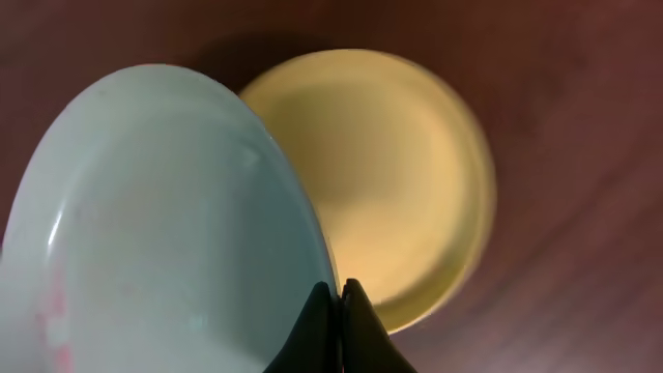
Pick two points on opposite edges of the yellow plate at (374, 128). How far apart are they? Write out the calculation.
Actual size ≈ 18.0 cm
Edge pixels: (327, 51), (455, 290)
Apparent size = √((455 - 327)² + (290 - 51)²) = 271 px
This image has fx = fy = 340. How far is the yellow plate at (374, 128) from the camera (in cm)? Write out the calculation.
Depth = focal length · actual size / apparent size = 340 · 18.0 / 271 = 22.6 cm
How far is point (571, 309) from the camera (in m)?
0.196
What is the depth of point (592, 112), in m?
0.207
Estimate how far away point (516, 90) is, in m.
0.218
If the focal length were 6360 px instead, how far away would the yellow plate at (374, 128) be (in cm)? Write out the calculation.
Depth = focal length · actual size / apparent size = 6360 · 18.0 / 271 = 422.4 cm
